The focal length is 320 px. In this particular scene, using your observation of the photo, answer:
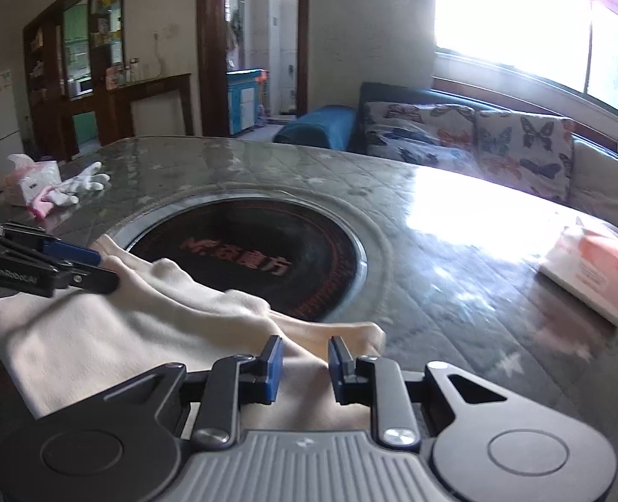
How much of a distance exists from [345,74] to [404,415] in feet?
6.683

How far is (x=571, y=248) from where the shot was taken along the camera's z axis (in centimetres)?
23.4

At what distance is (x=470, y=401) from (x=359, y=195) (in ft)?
1.136

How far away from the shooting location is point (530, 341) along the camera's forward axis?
197 millimetres

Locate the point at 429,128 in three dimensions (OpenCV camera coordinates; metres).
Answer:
(0.636, -0.655, 1.514)

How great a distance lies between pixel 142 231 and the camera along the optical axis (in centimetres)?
31.7

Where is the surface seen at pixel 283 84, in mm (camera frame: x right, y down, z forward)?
(-340, -2321, 3989)

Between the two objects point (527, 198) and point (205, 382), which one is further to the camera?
point (527, 198)

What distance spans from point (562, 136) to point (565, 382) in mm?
1832

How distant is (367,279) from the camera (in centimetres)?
25.9

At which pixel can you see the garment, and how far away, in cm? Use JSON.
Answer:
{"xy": [112, 343], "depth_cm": 17.2}

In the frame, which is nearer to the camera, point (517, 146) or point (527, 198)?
point (527, 198)

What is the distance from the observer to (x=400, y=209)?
367mm

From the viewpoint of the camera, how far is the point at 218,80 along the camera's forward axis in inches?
87.39

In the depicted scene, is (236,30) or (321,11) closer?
(321,11)

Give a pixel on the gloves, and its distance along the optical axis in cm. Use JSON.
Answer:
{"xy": [78, 188], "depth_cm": 39.5}

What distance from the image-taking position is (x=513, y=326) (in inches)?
8.31

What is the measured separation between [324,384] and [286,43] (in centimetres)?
461.8

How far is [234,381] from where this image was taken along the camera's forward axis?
7.4cm
